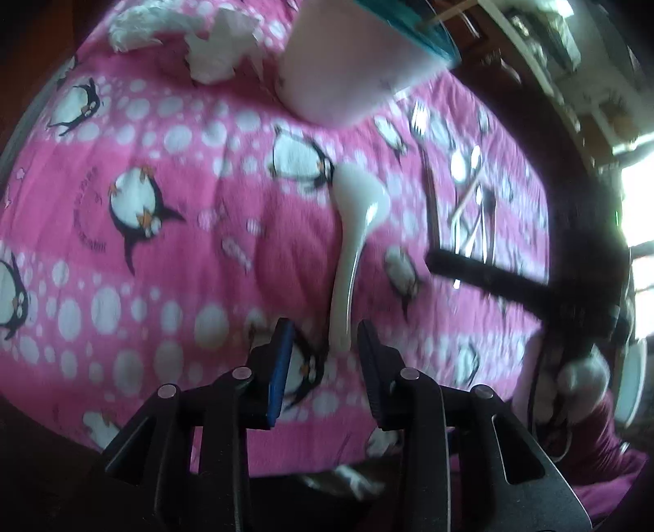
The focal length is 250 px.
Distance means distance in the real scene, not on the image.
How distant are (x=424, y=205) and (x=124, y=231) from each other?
23.6 cm

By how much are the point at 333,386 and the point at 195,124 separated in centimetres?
19.2

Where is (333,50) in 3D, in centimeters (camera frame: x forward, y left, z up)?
(10.9, -0.6, 13.0)

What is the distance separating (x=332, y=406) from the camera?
14.3 centimetres

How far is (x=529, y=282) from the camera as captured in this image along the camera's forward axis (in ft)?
0.338

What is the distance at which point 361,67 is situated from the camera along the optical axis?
11.5 centimetres

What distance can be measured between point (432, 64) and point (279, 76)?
4.55 inches

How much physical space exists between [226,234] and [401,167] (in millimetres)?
169

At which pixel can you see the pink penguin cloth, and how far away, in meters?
(163, 254), 0.113 meters

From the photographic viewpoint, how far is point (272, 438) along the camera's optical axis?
0.121 m

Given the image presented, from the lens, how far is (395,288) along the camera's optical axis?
0.183m

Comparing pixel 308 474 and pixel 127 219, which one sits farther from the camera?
pixel 308 474

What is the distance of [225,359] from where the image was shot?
0.119 metres

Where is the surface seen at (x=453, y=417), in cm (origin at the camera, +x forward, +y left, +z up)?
(6.4, -4.2, -4.9)

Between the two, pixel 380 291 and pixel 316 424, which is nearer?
pixel 316 424

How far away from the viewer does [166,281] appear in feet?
0.366

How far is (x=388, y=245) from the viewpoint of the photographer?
188 millimetres

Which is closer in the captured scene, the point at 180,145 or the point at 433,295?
the point at 180,145
